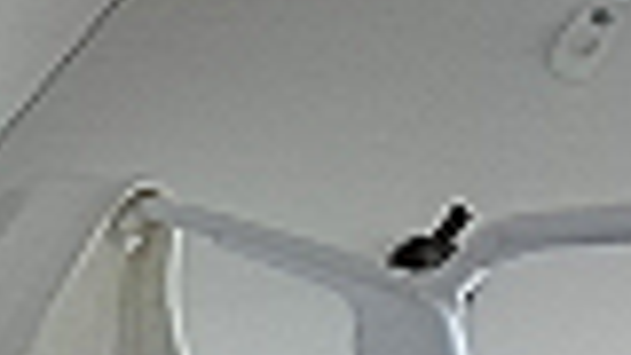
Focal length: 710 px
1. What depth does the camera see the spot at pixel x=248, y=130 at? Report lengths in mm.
367 mm
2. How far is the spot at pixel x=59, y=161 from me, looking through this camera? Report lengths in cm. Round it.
38 cm
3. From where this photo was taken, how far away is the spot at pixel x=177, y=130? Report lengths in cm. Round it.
37 cm
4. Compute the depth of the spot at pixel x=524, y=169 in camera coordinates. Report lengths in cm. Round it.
34 cm
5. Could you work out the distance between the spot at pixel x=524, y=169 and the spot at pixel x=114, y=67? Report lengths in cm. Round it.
22 cm
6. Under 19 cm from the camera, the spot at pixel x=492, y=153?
no
